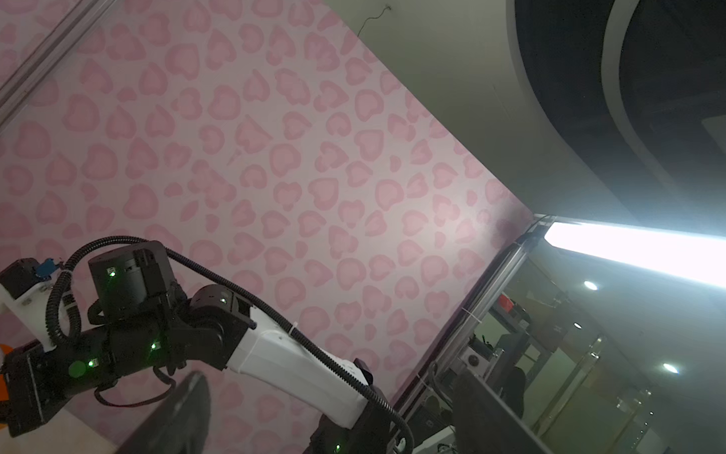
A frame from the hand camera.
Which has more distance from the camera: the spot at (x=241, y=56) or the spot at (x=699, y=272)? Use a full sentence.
Seen from the camera, of the spot at (x=699, y=272) and the spot at (x=241, y=56) the further one is the spot at (x=241, y=56).
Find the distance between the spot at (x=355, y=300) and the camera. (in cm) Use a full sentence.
The estimated depth of the spot at (x=355, y=300) from the camera is 81.2 centimetres.
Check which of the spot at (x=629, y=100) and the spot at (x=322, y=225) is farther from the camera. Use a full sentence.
Between the spot at (x=629, y=100) and the spot at (x=322, y=225), the one lying at greater depth is the spot at (x=629, y=100).
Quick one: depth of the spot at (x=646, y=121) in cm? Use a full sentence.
In this image, the depth of the spot at (x=646, y=121) is roughly 195.9 centimetres.
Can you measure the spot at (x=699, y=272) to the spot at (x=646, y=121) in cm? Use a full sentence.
The distance from the spot at (x=699, y=272) to the spot at (x=646, y=121) is 187.2 centimetres.
